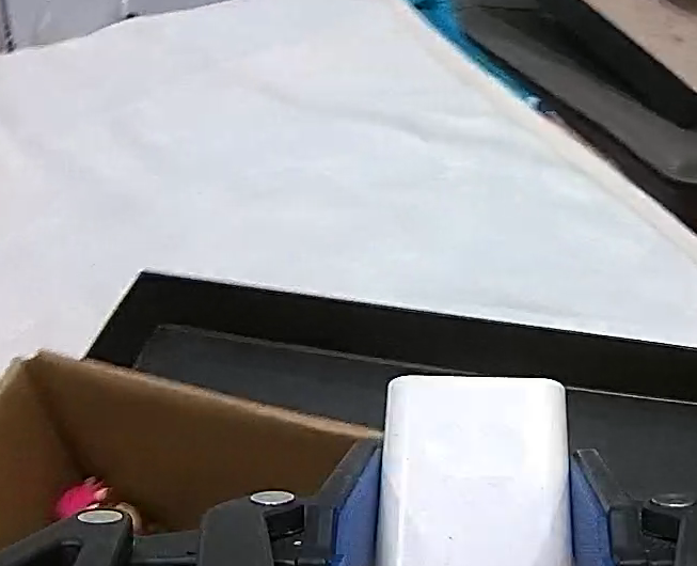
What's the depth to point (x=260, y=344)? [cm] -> 38.1cm.
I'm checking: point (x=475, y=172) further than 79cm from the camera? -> No.
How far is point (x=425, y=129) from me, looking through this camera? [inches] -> 21.1in.
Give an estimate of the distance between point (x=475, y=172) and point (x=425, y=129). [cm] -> 6.1cm.
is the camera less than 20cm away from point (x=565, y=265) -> No.
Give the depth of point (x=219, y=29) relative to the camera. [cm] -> 67.7cm.
